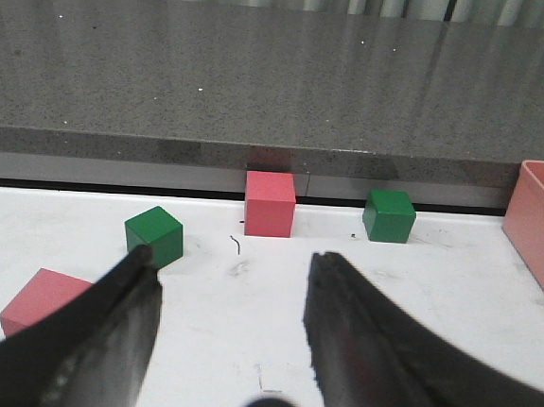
Input: With a horizontal ruler's zero at the left edge of the photo, which has the smaller reading, the pinkish-red cube near (271, 199) or the green cube near (154, 228)?
Output: the green cube
Input: Seen from the camera, in which direction would pushing the green cube near (154, 228) sideways first bring it nearer to the pinkish-red cube near (271, 199): left or right?
Output: right
Input: If you covered the half of the photo that doesn't show the part of the pink rectangular plastic tray near (524, 218), which half would stay visible, right or left?
Output: right
